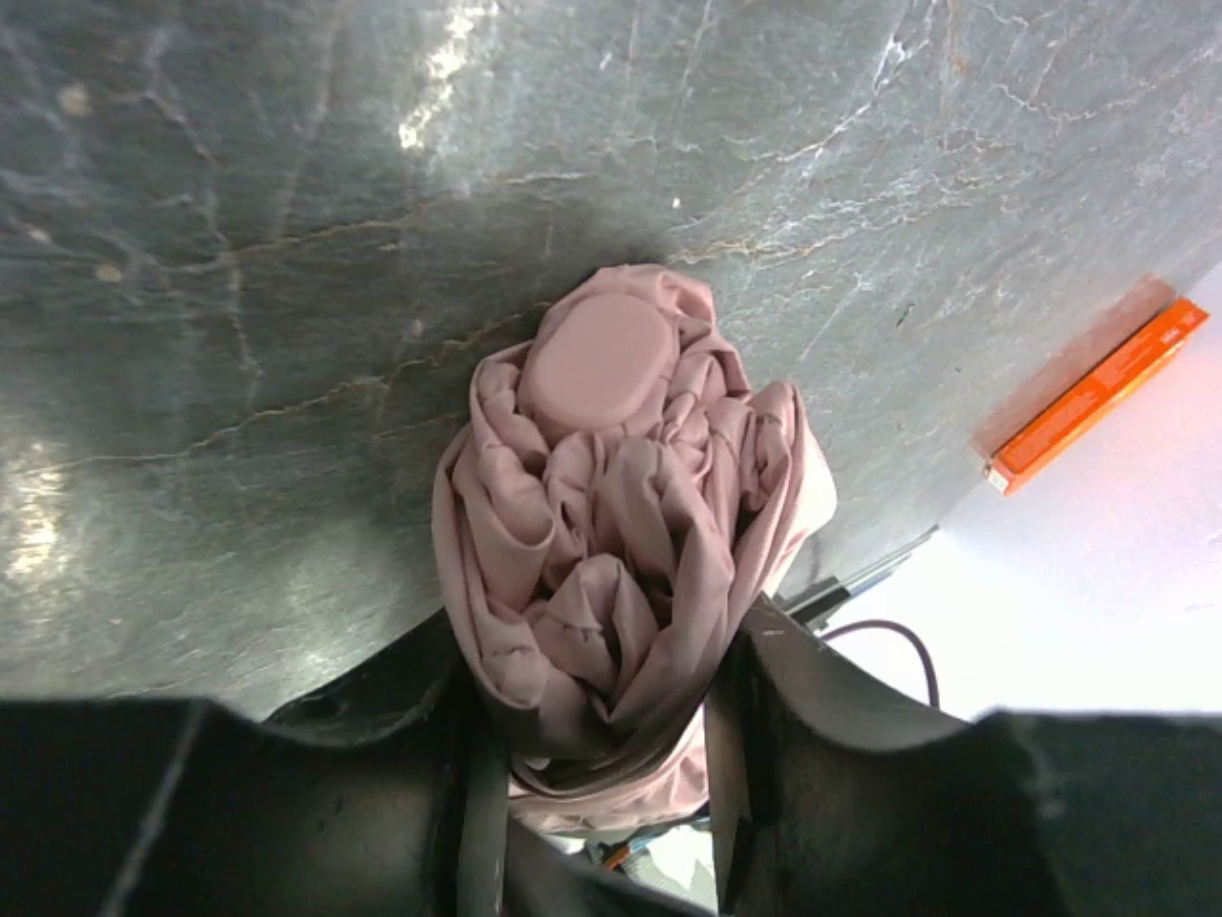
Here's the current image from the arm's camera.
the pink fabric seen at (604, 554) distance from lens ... 0.094 meters
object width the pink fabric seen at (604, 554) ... 0.044 meters
